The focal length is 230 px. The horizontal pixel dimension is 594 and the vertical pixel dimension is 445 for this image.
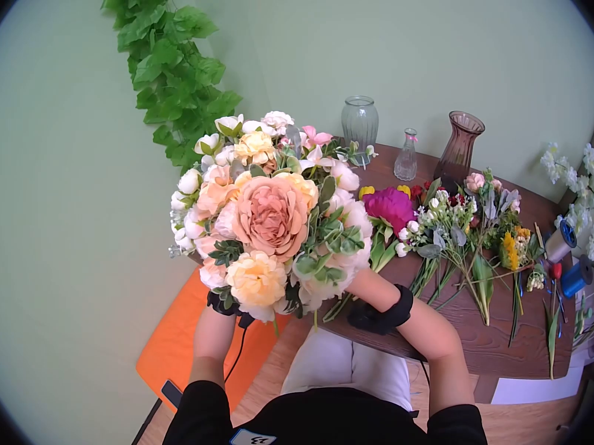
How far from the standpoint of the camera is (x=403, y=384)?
0.435 meters

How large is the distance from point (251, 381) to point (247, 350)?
1.076 feet

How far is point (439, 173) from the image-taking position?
1.766ft

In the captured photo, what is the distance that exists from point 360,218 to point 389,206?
0.300m

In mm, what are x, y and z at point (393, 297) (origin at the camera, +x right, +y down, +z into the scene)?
(119, 94, 256)

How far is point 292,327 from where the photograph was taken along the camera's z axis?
1082 millimetres

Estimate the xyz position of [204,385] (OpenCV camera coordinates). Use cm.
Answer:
(-13.8, 25.0, 25.9)

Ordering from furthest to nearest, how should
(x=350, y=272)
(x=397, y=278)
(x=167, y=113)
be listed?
1. (x=167, y=113)
2. (x=397, y=278)
3. (x=350, y=272)

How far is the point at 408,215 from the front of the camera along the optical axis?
1.443 feet

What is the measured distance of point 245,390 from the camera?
919 mm

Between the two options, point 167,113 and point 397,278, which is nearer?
point 397,278

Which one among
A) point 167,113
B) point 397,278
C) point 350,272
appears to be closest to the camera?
point 350,272

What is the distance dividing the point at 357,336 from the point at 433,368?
161mm

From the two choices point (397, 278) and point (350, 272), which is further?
point (397, 278)

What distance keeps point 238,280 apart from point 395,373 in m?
0.548

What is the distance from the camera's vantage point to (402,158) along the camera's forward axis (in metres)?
0.552

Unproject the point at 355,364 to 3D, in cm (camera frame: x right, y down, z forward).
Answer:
(16.3, 40.1, 53.8)

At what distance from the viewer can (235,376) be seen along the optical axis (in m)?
0.775

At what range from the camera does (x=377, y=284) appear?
25.8 centimetres

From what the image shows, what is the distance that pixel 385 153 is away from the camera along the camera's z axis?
0.676 metres

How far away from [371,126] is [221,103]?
0.470 m

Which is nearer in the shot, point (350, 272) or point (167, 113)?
point (350, 272)

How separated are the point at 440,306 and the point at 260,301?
392mm
